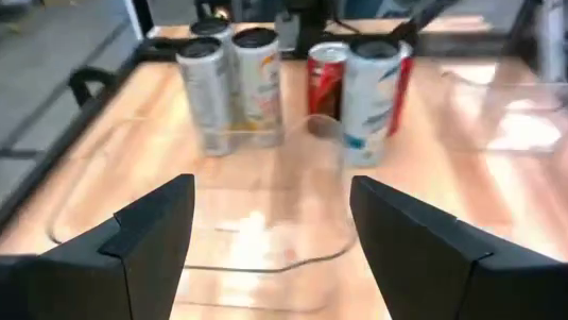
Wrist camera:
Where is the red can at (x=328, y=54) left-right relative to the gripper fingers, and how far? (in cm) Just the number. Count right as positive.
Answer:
+9.6
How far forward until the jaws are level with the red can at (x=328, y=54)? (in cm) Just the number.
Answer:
34.2
